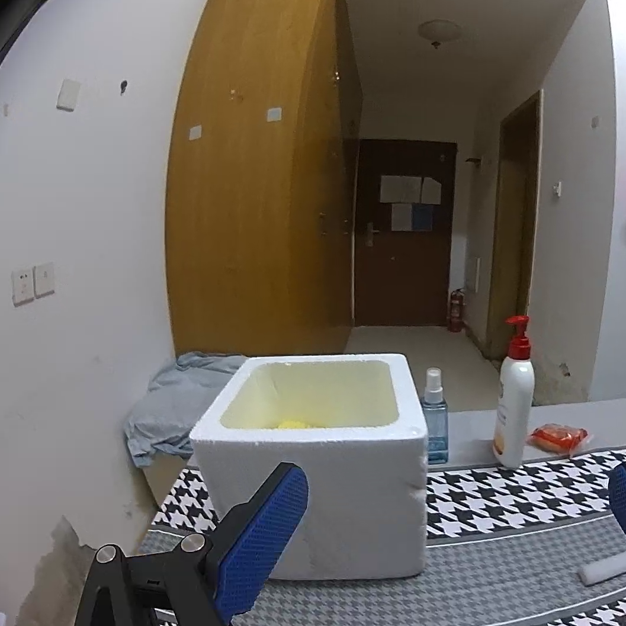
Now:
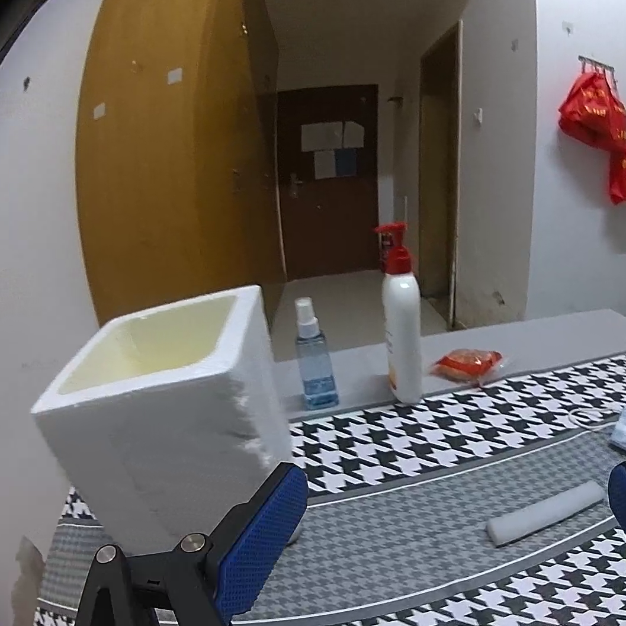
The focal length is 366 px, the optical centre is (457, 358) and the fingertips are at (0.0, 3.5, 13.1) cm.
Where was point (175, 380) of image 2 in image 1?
[374, 438]
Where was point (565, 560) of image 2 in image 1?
out of view
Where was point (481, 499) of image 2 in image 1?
[573, 550]
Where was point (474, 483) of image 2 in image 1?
[567, 537]
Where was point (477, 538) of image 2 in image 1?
[571, 578]
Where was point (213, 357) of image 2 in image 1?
[401, 422]
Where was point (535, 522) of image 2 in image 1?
[615, 569]
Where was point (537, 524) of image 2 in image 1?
[616, 571]
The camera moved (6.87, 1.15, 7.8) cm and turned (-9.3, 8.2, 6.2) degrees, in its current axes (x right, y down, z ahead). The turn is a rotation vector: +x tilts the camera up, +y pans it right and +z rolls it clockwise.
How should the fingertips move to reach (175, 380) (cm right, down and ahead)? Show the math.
In image 1: (374, 438)
Lens distortion: too large to triangulate
Depth by eye ~ 15.5 cm
Right of the camera ~ -15.3 cm
Down from the camera ~ 1.2 cm
From the fingertips = (right, down, depth) - fingertips = (-15.3, 1.2, 15.5) - (0.0, 3.5, 13.1) = (-15.3, -2.3, 2.4) cm
Would the fingertips close on that exact spot? no
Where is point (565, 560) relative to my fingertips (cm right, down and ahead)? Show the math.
In image 1: out of view, so can't triangulate
Depth by eye ~ 23.7 cm
Right of the camera ~ 8.2 cm
Down from the camera ~ 15.3 cm
From the fingertips = (right, down, depth) - fingertips = (8.2, 15.3, 23.7) - (0.0, 3.5, 13.1) = (8.2, 11.8, 10.6) cm
Would the fingertips close on that exact spot? no
